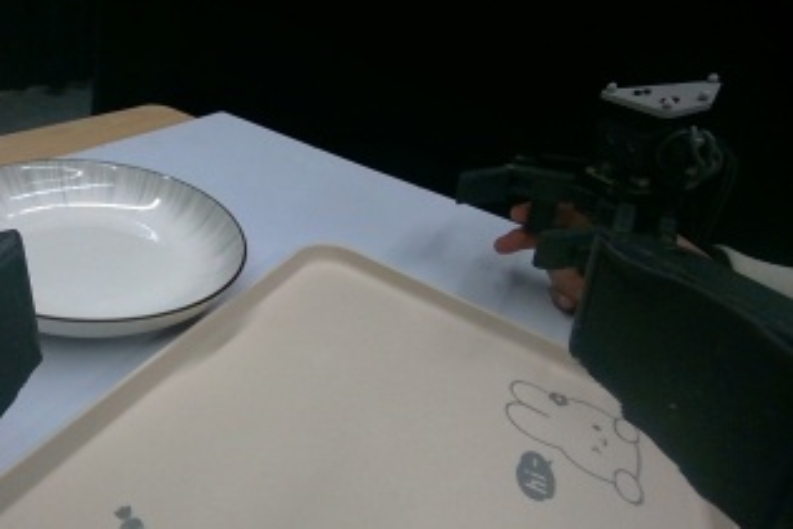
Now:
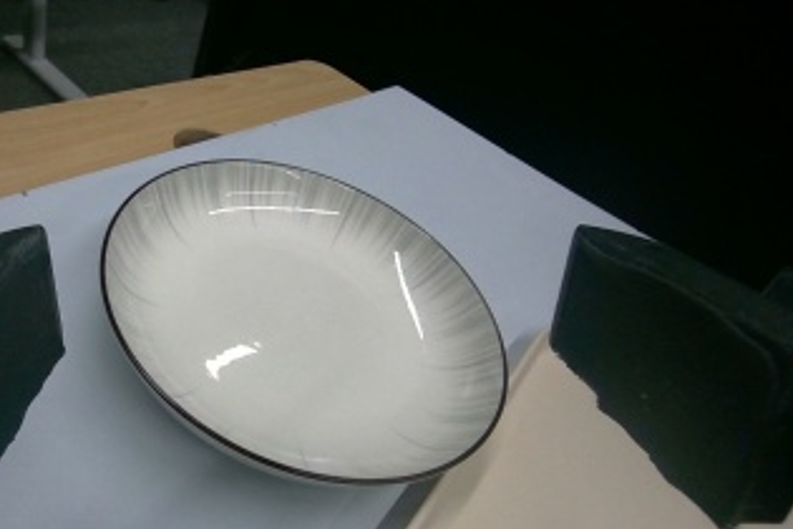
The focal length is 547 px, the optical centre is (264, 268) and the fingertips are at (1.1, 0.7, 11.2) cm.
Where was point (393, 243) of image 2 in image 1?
[178, 202]
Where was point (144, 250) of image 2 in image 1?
out of view
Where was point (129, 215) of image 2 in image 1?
out of view
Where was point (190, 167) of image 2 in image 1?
[3, 167]
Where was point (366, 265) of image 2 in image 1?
[162, 222]
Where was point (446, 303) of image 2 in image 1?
[215, 235]
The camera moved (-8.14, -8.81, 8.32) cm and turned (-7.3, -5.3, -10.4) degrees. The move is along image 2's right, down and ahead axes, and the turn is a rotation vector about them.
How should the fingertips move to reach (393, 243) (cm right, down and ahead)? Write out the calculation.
Same point in image 1: (178, 202)
Lens distortion: small
Without the rotation = (178, 202) rotated by (7.3, 5.3, 10.4) degrees = (247, 121)
Parallax in x = 247 − 393 = -146 px
Pixels from centre = 247 − 264 = -17 px
Depth = (focal length × move right − pixels from centre × move ahead) / parallax = (547 × (-8.14) − (-17) × 8.32) / (-146) = (-4452.58 − (-141.44)) / (-146) = -4311.14 / (-146) = 29.5 cm
Right of the camera = (x − centre x) × depth / focal length = (393 − 264) × 29.5 / 547 = 7.0 cm
Down from the camera = (y − centre y) × depth / focal length = (243 − 268) × 29.5 / 547 = -1.3 cm
Offset = (right, down, depth) − fingertips = (7.0, -1.3, 29.5) − (1.1, 0.7, 11.2) = (5.9, -2.0, 18.3) cm
Would closing now pinch that exact spot? no
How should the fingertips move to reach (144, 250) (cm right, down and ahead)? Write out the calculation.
Same point in image 1: out of view, so can't triangulate
Estimated depth ≈ 24.3 cm
Right of the camera = (x − centre x) × depth / focal length = (144 − 264) × 24.3 / 547 = -5.3 cm
Down from the camera = (y − centre y) × depth / focal length = (250 − 268) × 24.3 / 547 = -0.8 cm
Offset = (right, down, depth) − fingertips = (-5.3, -0.8, 24.3) − (1.1, 0.7, 11.2) = (-6.4, -1.5, 13.1) cm
Would closing now pinch that exact spot? no
